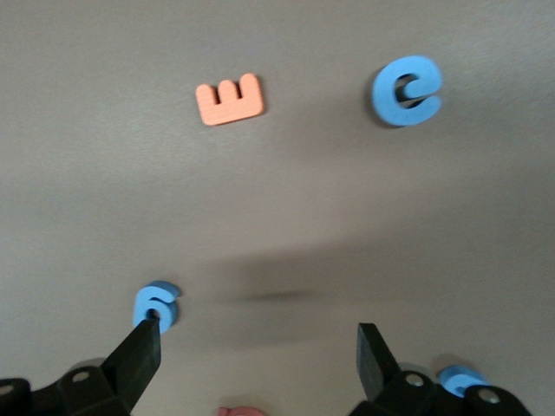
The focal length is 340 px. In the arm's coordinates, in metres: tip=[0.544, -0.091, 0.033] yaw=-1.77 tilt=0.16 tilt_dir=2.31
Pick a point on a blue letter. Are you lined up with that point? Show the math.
Blue letter: at (422, 68)
Spot straight below the gripper: (269, 300)
Error right in the picture ≈ 0.077 m
Error up in the picture ≈ 0.127 m
Picture right, in the arm's axes = (cos(yaw), sin(yaw)) = (cos(-1.77), sin(-1.77)) = (-0.198, -0.980)
Picture up, in the arm's axes = (-sin(yaw), cos(yaw)) = (0.980, -0.198)
Move = error right * picture right + error up * picture up = 0.077 * (-0.198, -0.980) + 0.127 * (0.980, -0.198) = (0.109, -0.101) m
Target = tip + move = (0.544, -0.091) + (0.109, -0.101) = (0.653, -0.192) m
Length of the move = sqrt(0.109^2 + (-0.101)^2) = 0.149 m
Lined up (within 0.02 m)? 0.149 >= 0.02, so no
